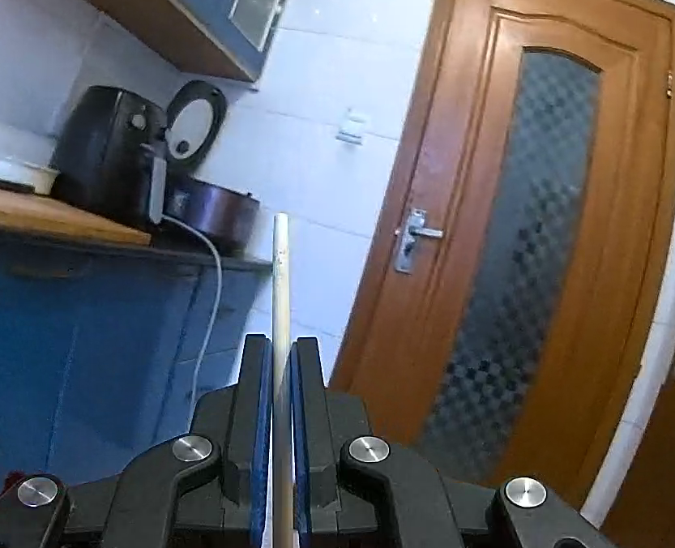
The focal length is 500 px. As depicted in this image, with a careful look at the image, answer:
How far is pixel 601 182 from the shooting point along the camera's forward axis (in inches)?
50.44

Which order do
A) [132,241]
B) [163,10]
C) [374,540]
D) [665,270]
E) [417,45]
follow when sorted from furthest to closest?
[417,45] → [665,270] → [163,10] → [132,241] → [374,540]

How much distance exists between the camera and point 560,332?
130.4 centimetres

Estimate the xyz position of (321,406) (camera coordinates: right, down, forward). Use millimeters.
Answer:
(-3, 26, 96)

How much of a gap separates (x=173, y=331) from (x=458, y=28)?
1.171m

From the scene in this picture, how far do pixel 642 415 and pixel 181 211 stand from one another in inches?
56.10

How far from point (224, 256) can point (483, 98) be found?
854 millimetres

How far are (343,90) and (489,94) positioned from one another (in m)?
0.439

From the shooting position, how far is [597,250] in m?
1.285

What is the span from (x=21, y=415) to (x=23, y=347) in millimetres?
122

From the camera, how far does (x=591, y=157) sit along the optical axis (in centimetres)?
128.8

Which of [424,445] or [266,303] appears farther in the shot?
[266,303]

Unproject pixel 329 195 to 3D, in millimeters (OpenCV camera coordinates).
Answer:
(-23, -227, 1451)

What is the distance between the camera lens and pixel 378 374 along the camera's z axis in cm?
138.9

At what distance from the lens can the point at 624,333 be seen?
1.264 meters

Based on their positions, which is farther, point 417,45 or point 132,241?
point 417,45

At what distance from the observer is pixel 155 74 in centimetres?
140.3

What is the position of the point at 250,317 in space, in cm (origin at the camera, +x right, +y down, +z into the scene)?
(-25.7, 13.2, 147.9)

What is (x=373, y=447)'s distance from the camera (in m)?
0.083

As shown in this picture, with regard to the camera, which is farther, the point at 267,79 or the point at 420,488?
the point at 267,79

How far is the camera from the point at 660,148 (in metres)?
1.241

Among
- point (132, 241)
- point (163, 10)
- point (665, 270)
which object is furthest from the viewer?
point (665, 270)

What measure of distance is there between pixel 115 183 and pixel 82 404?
1.525 ft
